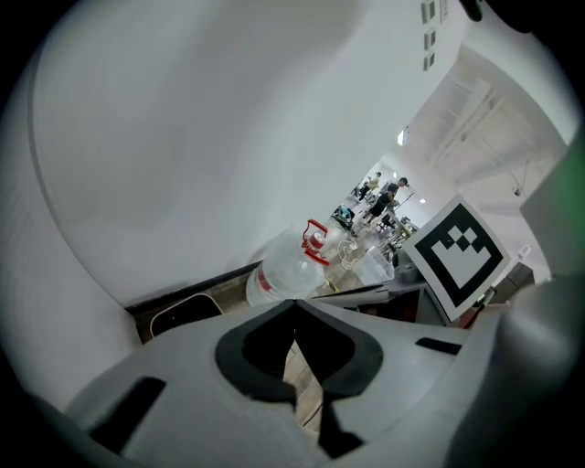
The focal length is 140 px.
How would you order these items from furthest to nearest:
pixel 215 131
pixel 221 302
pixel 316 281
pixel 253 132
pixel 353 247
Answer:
pixel 353 247 → pixel 221 302 → pixel 316 281 → pixel 253 132 → pixel 215 131

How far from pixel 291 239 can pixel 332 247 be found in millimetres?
1543

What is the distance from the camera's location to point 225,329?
0.062m

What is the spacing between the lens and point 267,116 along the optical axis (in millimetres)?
216

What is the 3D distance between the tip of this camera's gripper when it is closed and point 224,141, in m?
0.276

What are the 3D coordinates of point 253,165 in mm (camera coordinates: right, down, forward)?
(-89, -158, 296)

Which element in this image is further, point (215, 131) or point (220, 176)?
point (220, 176)

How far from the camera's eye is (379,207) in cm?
313.2

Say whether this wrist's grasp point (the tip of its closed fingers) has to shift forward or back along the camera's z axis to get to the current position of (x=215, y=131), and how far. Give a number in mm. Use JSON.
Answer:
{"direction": "forward", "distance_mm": 74}

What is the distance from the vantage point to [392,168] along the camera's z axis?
13.553 ft

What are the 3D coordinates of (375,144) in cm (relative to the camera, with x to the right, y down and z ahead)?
(41.5, -44.4, 55.7)

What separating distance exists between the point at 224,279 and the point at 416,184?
5.833 meters

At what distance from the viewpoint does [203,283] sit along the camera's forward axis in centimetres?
57.6

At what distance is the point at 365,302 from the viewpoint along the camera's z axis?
0.101 metres

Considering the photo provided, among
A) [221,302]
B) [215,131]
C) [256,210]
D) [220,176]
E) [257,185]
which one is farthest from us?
[221,302]

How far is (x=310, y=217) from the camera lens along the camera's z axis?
0.788 m

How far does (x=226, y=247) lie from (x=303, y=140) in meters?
0.440

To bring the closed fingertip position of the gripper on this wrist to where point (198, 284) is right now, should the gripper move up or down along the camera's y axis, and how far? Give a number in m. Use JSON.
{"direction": "down", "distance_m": 0.187}

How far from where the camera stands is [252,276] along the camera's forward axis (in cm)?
71.5

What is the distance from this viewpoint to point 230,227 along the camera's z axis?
0.422 metres

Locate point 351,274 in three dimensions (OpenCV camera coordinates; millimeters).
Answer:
(836, 576, 1807)

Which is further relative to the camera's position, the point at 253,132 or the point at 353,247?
the point at 353,247

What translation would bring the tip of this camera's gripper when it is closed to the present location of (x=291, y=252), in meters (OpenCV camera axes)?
(-0.011, 0.024, 0.447)

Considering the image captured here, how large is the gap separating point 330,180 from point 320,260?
14.24 inches

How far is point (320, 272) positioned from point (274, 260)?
7.85 inches

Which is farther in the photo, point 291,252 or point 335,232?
point 335,232

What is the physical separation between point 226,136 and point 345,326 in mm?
303
